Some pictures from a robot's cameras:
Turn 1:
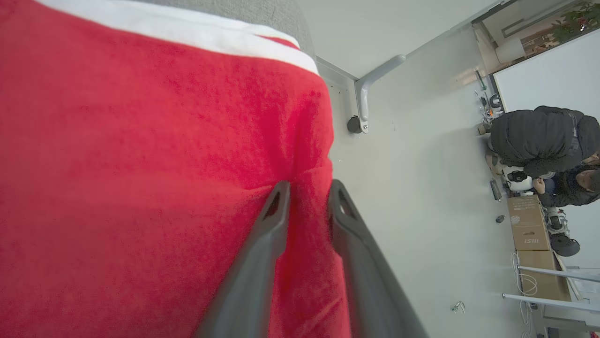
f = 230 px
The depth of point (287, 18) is 22.6 centimeters.
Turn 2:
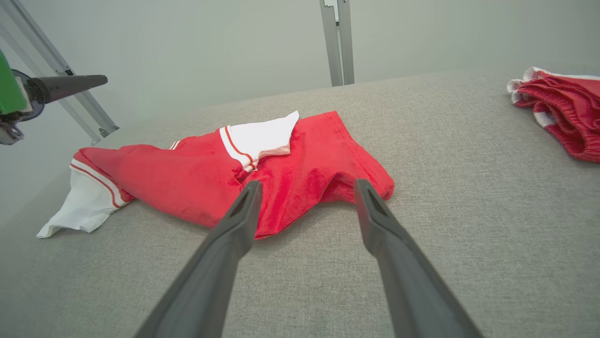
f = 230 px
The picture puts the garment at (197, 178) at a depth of 26.5 centimeters.
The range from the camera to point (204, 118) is 48.0 centimeters.
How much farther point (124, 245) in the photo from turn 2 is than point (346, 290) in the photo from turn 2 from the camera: 8.4 centimeters.
